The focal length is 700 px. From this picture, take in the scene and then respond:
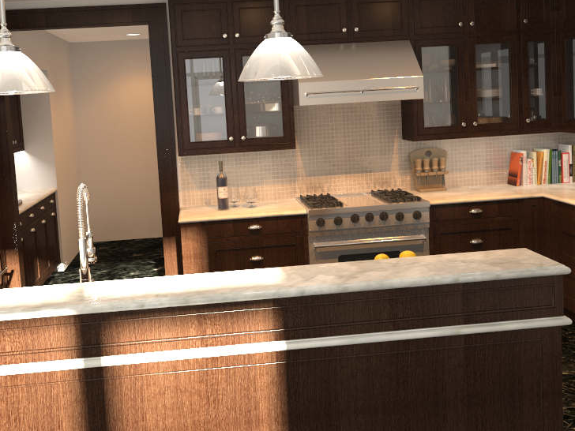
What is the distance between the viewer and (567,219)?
16.6ft

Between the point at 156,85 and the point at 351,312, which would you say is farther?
the point at 156,85

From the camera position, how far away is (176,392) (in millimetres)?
2424

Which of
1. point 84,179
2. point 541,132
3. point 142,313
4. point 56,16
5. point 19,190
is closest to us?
point 142,313

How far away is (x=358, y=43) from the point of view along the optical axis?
529 centimetres

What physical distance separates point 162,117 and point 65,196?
2881mm

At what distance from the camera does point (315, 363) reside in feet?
8.11

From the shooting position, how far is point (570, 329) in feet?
16.6

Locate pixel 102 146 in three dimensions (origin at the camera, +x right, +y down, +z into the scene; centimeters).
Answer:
(-240, -89, 890)

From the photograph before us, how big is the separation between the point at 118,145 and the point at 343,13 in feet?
14.9

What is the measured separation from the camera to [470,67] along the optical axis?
5.45 metres

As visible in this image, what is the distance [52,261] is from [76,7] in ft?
9.52

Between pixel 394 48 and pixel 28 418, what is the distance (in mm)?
3890

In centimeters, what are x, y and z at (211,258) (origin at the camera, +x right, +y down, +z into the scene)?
(-56, 31, 511)

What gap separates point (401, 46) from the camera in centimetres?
529

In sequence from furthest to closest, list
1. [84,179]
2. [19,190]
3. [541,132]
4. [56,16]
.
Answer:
[84,179] > [19,190] > [541,132] > [56,16]

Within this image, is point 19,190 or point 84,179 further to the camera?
point 84,179

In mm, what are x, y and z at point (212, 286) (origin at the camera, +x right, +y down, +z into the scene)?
(-262, 248, 2460)

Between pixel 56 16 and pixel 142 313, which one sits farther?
pixel 56 16

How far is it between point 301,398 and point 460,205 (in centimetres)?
316

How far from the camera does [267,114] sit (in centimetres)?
530

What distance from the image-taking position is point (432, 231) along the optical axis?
5299 mm

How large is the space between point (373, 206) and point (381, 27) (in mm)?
1398
